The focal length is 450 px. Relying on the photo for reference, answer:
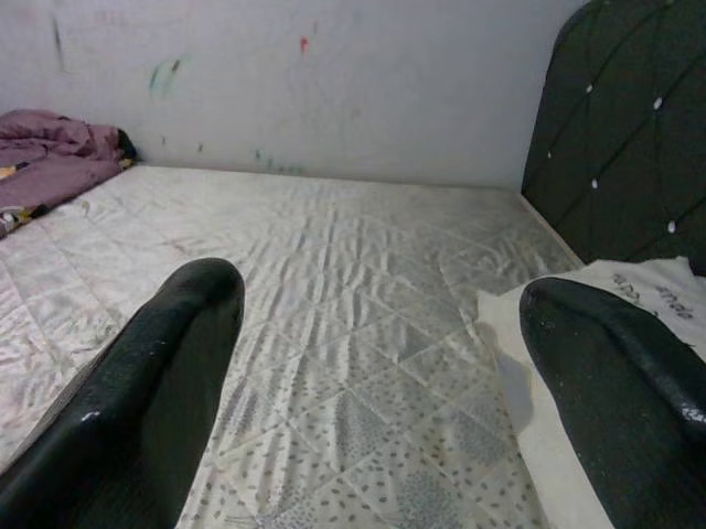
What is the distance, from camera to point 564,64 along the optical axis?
1124 millimetres

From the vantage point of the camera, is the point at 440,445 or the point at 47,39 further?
the point at 47,39

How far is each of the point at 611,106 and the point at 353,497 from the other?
2.903 ft

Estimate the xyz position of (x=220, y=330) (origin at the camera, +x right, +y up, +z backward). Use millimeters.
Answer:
(-27, -13, -89)

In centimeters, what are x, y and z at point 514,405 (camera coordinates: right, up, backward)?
(18.6, -16.7, -52.5)

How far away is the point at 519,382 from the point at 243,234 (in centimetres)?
68.6

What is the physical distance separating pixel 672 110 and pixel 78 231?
1.165 m

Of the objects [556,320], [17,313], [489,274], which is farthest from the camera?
[489,274]

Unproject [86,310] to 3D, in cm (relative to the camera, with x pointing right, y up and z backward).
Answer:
(-43.8, -7.6, -72.5)

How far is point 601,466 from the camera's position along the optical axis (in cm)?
7.5

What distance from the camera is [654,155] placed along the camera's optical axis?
30.22 inches

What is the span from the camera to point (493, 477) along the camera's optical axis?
1.635 ft

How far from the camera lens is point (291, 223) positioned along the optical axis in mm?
1073

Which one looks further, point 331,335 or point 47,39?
point 47,39

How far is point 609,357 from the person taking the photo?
0.072 metres

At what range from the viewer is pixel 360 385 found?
61.2 centimetres

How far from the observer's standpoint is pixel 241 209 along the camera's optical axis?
1132mm

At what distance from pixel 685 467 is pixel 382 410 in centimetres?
54.2

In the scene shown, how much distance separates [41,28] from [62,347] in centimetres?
111.9

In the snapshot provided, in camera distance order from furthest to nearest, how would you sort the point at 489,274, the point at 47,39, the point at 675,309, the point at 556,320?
the point at 47,39, the point at 489,274, the point at 675,309, the point at 556,320

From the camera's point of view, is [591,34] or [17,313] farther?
[591,34]

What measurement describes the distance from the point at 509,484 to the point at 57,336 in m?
0.651

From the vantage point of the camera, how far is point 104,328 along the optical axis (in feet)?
2.242
